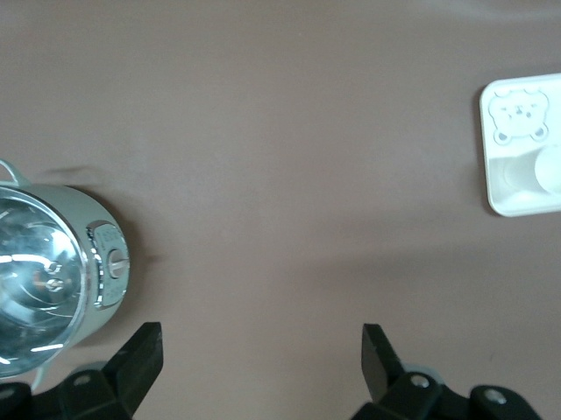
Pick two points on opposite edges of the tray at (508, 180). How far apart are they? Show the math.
Physical size ≈ 22.7 cm
Edge pixels: (520, 78), (520, 215)
Size in pixels = 215 - 78 = 137 px
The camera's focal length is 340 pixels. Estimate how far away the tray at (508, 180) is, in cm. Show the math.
Distance from the camera = focal length * physical size / size in pixels = 340 * 22.7 / 137 = 56.3 cm
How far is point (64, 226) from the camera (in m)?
0.415
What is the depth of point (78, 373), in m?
0.108
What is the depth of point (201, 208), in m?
0.552
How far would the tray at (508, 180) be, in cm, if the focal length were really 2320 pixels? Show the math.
Distance from the camera = focal length * physical size / size in pixels = 2320 * 22.7 / 137 = 384.4 cm
